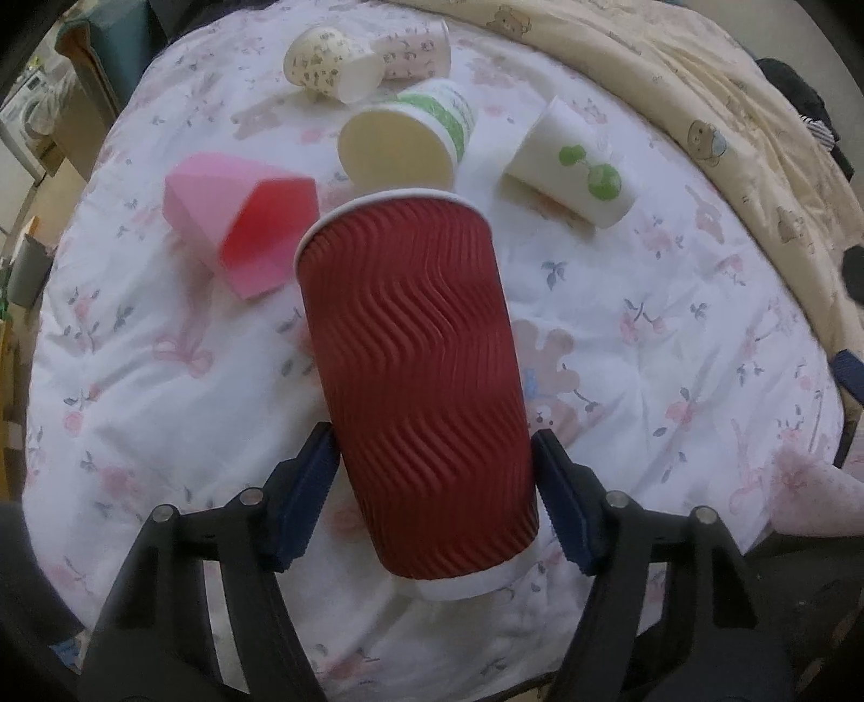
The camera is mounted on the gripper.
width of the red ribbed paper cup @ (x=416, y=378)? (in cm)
6.2

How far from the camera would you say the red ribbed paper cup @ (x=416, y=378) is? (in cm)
8.8

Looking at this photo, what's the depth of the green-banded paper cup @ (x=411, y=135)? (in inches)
5.6

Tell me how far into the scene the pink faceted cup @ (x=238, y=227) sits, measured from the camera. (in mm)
117

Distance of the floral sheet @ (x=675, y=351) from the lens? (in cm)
17.9

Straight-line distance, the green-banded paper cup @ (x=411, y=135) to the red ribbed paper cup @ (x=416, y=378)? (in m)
0.126

